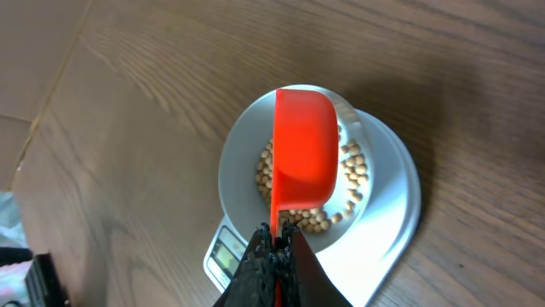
[request] Depth to the point at <175, 275>, please. Answer in millimetres. No need to be exact.
[reply] It's roughly 344mm from the lens.
[request] For this image, determine the depth of the point at <456, 292>. Answer in millimetres. No need to be exact.
[reply] I'd estimate 191mm.
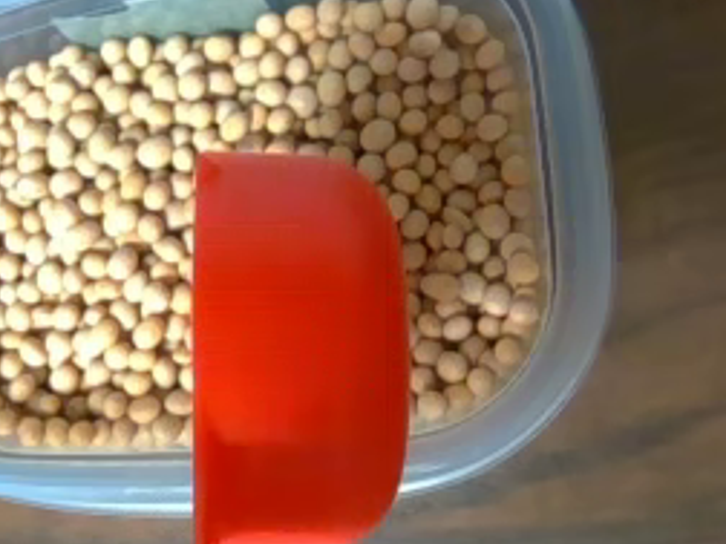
[request] Depth to the point at <174, 309>, please. Answer in millimetres. No need to be exact.
[reply] It's roughly 202mm from the lens.
[request] For this image, determine the depth of the point at <159, 214>. Answer in millimetres. No need to be exact.
[reply] I'd estimate 207mm.
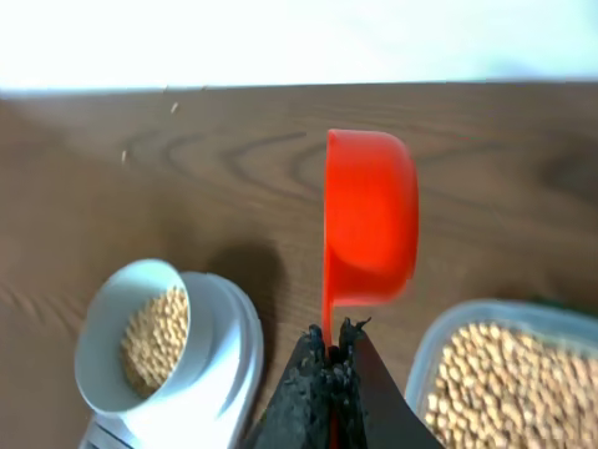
[request] Depth to the point at <170, 336>, please. Answer in millimetres. No need to be exact.
[reply] It's roughly 348mm from the lens.
[request] For this image, determine the depth of the point at <520, 250>. Answer in millimetres. No need to be exact.
[reply] I'd estimate 295mm.
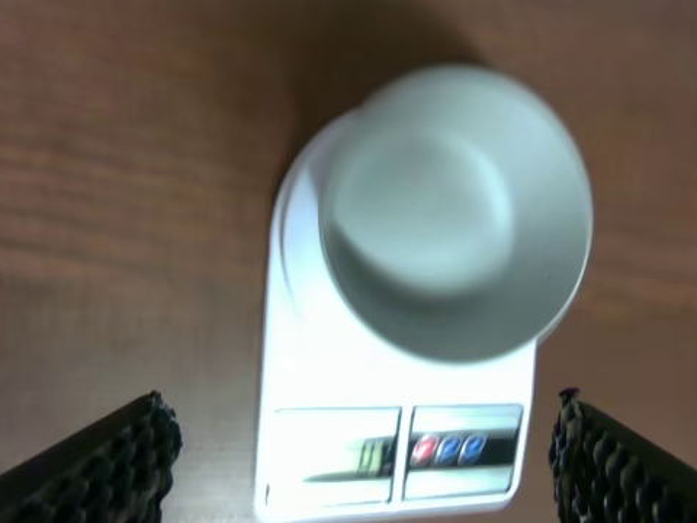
[request] Depth to the point at <131, 22>, please. Answer in millimetres. No need to be exact.
[reply] It's roughly 238mm from the lens.
[request] For this image, determine the depth of the point at <568, 25>. Answer in millimetres. No need to be exact.
[reply] I'd estimate 292mm.
